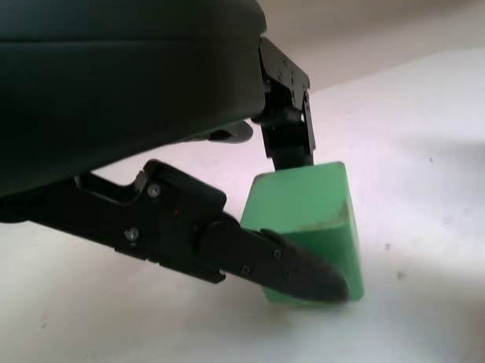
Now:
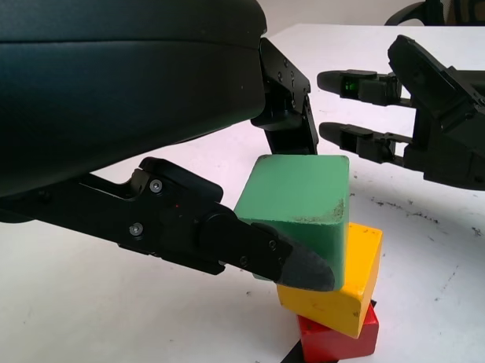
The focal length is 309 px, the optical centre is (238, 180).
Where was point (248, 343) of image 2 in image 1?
[397, 346]
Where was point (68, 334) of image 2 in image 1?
[134, 266]
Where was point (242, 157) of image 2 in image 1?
[381, 141]
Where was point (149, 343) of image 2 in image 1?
[231, 303]
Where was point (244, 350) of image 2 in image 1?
[388, 354]
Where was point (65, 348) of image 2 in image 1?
[126, 280]
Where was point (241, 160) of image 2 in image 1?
[380, 143]
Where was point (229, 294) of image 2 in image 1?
[362, 272]
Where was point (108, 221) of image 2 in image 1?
on the gripper
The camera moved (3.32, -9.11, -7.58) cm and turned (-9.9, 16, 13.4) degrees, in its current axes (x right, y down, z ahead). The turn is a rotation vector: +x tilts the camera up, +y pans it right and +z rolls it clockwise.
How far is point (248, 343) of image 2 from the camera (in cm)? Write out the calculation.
Same point in image 1: (397, 346)
Lens distortion: small
Corrected for the turn = (397, 346) rotated by (9.9, -16, -13.4) degrees = (316, 245)
Parallax in y = 245 - 343 = -98 px
Pixels from centre = 245 - 180 = 65 px
Depth = (focal length × move down - pixels from centre × move ahead) / parallax = (309 × (-9.11) - 65 × (-7.58)) / (-98) = (-2814.99 - (-492.7)) / (-98) = -2322.29 / (-98) = 23.7 cm
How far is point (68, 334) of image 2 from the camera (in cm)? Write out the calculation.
Same point in image 1: (134, 266)
Lens distortion: small
Corrected for the turn = (134, 266) rotated by (9.9, -16, -13.4) degrees = (53, 253)
Parallax in y = 253 - 334 = -81 px
Pixels from centre = 253 - 180 = 73 px
Depth = (focal length × move down - pixels from centre × move ahead) / parallax = (309 × (-9.11) - 73 × (-7.58)) / (-81) = (-2814.99 - (-553.34)) / (-81) = -2261.65 / (-81) = 27.9 cm
